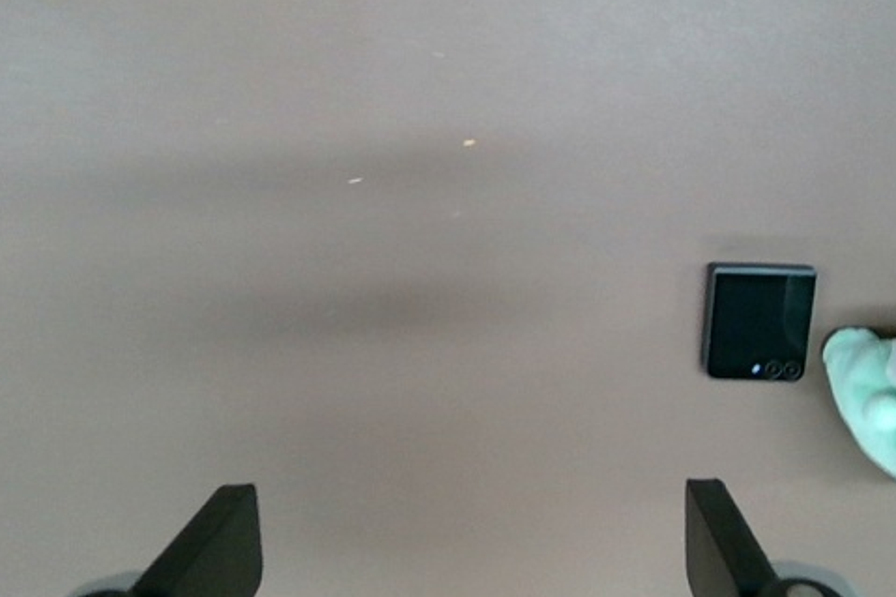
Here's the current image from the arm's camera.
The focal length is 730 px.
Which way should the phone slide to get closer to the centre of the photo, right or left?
Left
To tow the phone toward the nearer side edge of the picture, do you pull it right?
Yes
